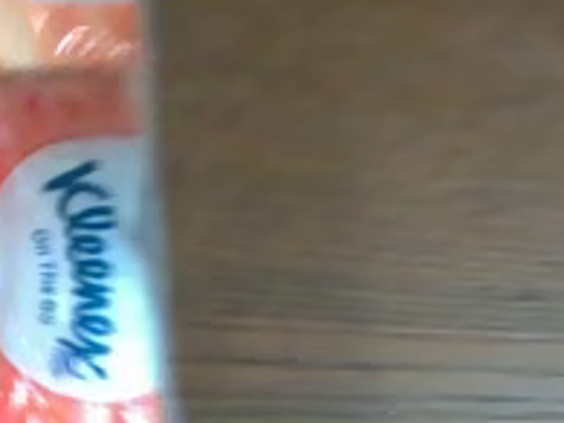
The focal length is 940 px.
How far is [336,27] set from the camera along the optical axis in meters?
0.189

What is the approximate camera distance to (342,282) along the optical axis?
0.195 metres

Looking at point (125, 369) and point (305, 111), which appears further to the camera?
point (305, 111)

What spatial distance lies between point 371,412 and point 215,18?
0.287 feet

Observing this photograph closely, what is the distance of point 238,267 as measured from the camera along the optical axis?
191 mm

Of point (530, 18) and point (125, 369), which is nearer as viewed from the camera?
point (125, 369)

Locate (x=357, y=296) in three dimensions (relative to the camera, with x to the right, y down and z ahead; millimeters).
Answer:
(15, 18, 196)

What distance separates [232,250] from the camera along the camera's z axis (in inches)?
7.48

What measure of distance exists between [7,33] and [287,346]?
9.6cm

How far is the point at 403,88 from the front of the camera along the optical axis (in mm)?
193

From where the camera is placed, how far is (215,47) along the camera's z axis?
18.5 centimetres

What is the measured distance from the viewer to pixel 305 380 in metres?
0.196

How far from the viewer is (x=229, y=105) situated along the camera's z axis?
0.187 metres

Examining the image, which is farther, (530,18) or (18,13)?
(530,18)

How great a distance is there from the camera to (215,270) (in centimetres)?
19.0

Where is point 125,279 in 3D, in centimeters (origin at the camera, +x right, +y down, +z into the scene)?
(-2.1, 0.9, 12.7)

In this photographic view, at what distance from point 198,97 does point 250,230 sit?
0.093ft

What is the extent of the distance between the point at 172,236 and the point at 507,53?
77mm

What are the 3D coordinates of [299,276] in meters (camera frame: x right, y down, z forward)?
(0.003, 0.014, 0.193)
